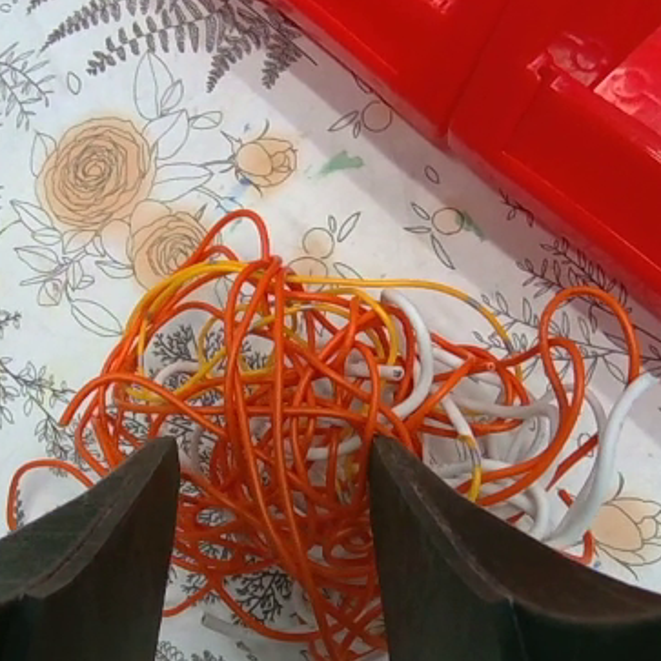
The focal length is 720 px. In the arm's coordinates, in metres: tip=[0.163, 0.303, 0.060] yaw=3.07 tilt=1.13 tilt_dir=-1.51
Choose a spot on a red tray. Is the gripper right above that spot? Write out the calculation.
Red tray: at (649, 73)
Spot straight below the gripper: (275, 456)
Error right in the picture: about 0.092 m
Error up in the picture: about 0.103 m
Picture right, in the arm's axes = (cos(yaw), sin(yaw)) = (cos(3.07), sin(3.07)) = (-0.997, 0.072)
Picture up, in the arm's axes = (-sin(yaw), cos(yaw)) = (-0.072, -0.997)
Move = error right * picture right + error up * picture up = 0.092 * (-0.997, 0.072) + 0.103 * (-0.072, -0.997) = (-0.099, -0.096) m
Goal = tip + move = (0.163, 0.303) + (-0.099, -0.096) = (0.064, 0.207) m
Length of the move = sqrt((-0.099)^2 + (-0.096)^2) = 0.138 m
Lined up (within 0.02 m)? 0.138 >= 0.02, so no
